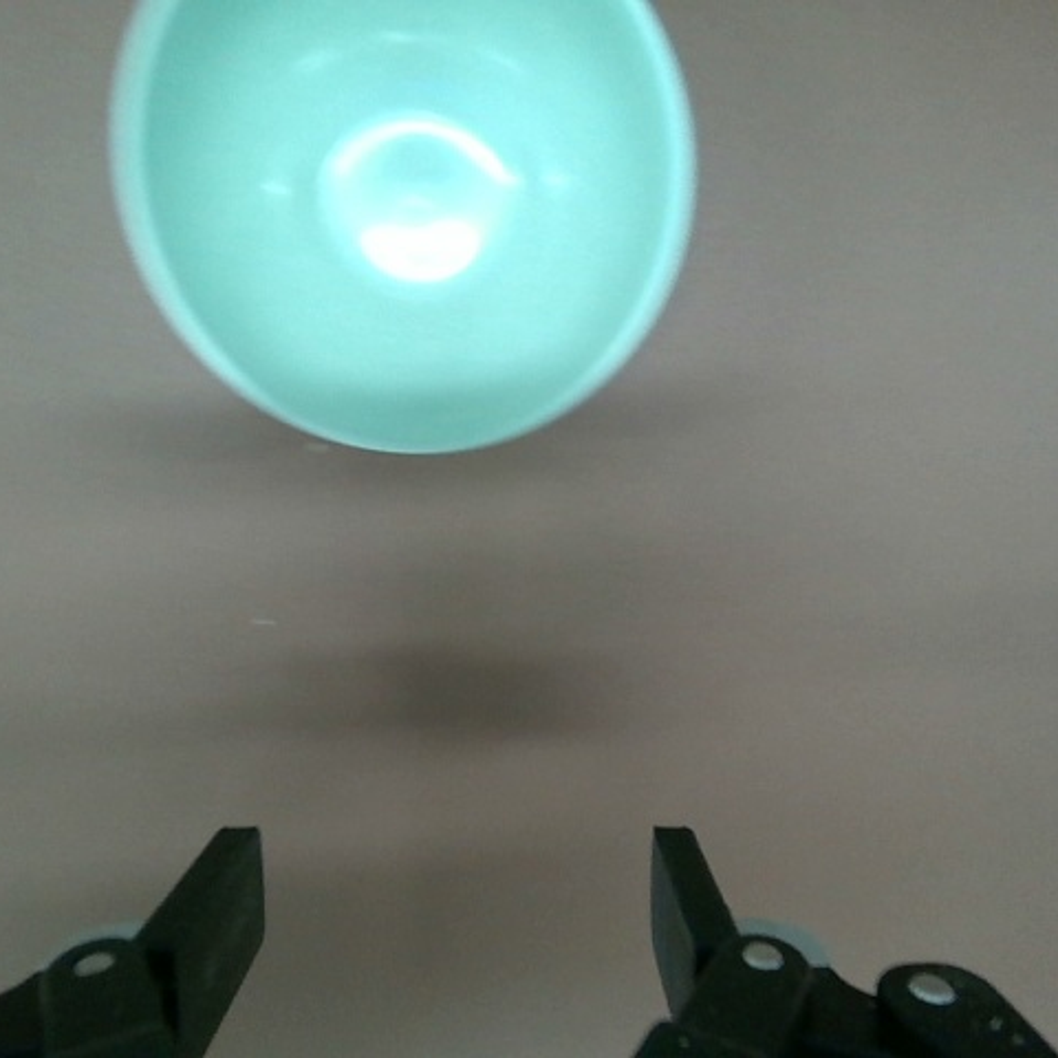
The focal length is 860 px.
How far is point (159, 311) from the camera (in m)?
0.25
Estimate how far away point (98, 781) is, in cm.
28.3
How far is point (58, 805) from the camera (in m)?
0.28
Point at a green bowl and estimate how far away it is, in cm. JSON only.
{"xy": [406, 214], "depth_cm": 24.2}
